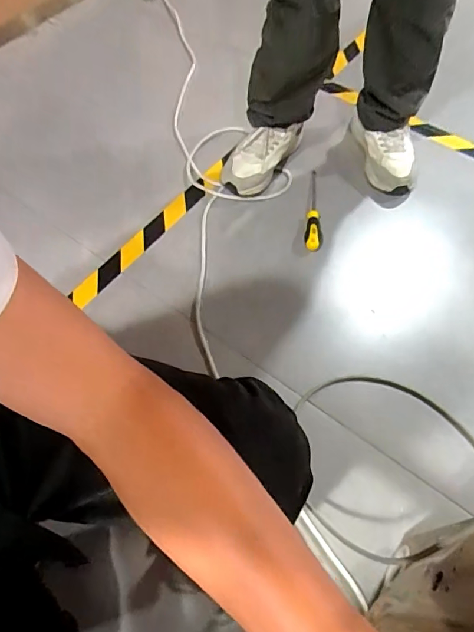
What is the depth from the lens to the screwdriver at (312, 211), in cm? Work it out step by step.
Opposite edges: (313, 170), (313, 252)
Real span across the line of sight ≈ 18.2 cm
Apparent span = 252 - 170 = 82 px
Focal length ≈ 450 px
Distance from the camera = focal length * real span / apparent span = 450 * 18.2 / 82 = 99.9 cm
